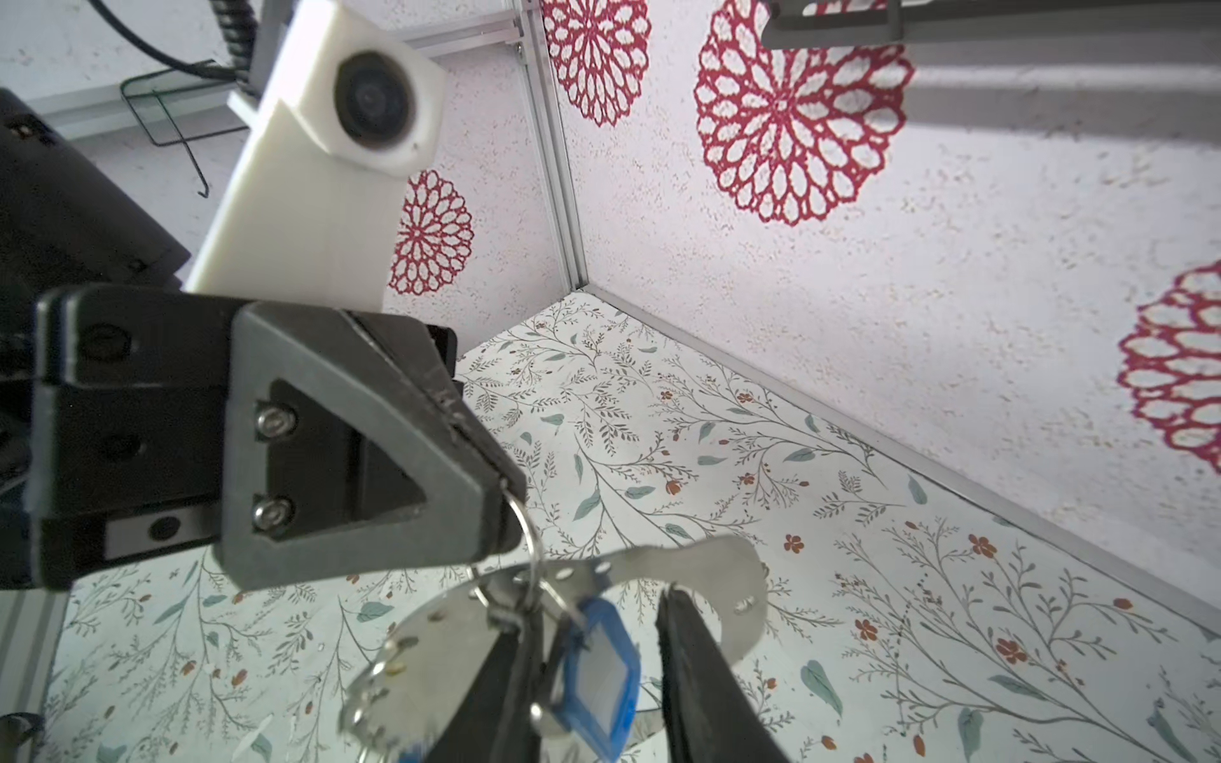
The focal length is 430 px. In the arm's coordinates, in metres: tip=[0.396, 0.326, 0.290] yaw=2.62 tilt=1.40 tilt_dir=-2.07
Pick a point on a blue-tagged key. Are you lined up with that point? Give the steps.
Blue-tagged key: at (597, 688)
Going straight down, the gripper lands at: (602, 614)
Offset right in the image ≈ -0.002 m
Offset up in the image ≈ -0.011 m
Image right, in the arm's axes = (cos(yaw), sin(yaw)) = (cos(2.62), sin(2.62)) = (-0.867, 0.498)
Image up, in the arm's axes = (-sin(yaw), cos(yaw)) = (-0.498, -0.867)
Move = offset right × image right + offset up × image up = -0.002 × (-0.867, 0.498) + (-0.011) × (-0.498, -0.867) = (0.007, 0.009) m
Target = tip + move = (0.396, 0.326) + (0.007, 0.009) = (0.403, 0.335) m
Distance to move = √(0.007² + 0.009²) = 0.011 m
Lined up (within 0.02 m)? 0.011 < 0.02, so yes
